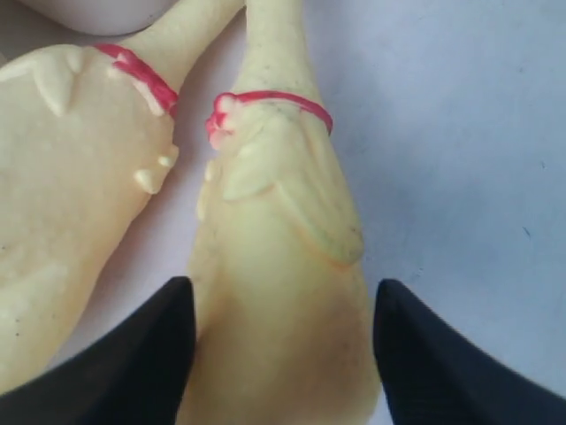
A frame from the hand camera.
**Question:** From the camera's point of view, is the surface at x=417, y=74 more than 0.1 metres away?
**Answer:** yes

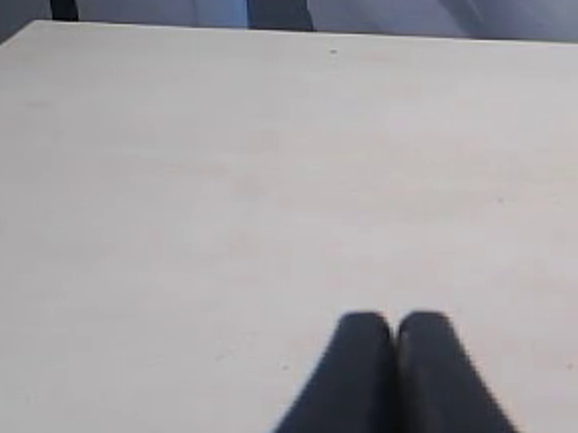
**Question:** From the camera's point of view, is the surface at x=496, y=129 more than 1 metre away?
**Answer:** no

